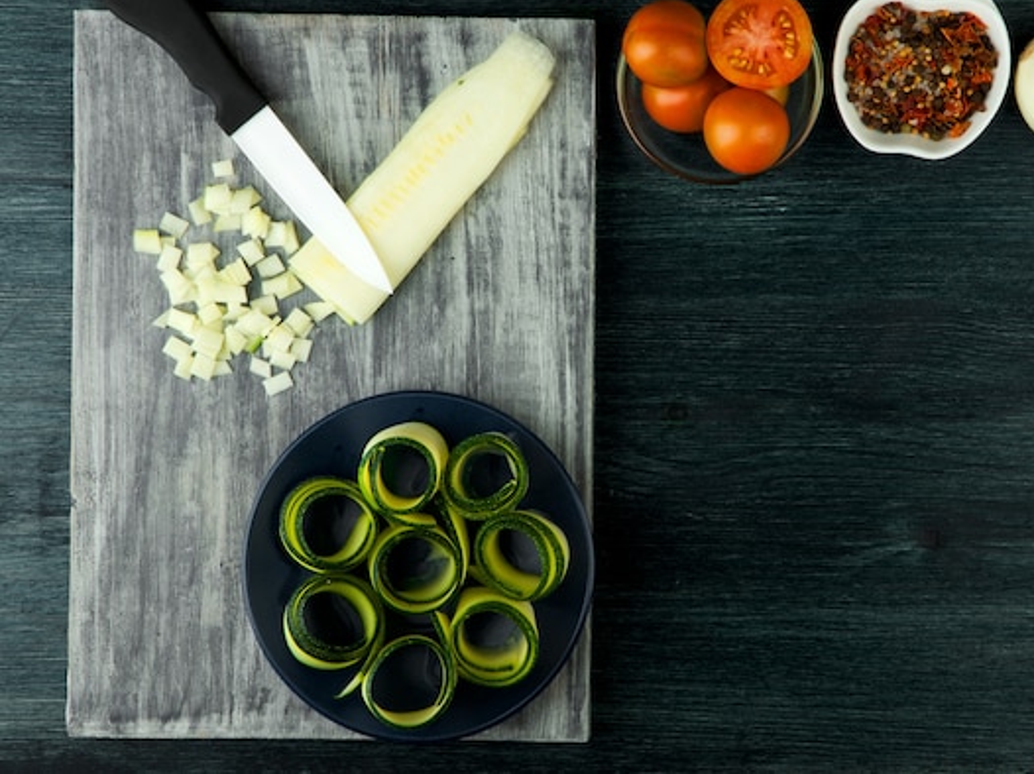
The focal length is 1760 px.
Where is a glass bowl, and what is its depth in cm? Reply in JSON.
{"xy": [692, 144], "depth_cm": 104.9}
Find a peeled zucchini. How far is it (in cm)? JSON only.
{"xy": [435, 171], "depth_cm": 103.3}
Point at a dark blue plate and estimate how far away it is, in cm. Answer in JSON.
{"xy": [343, 462], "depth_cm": 101.9}
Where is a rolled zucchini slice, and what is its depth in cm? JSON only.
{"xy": [335, 625], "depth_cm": 100.4}
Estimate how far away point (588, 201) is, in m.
1.05
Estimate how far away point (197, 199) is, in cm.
104.5
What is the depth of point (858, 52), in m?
1.04
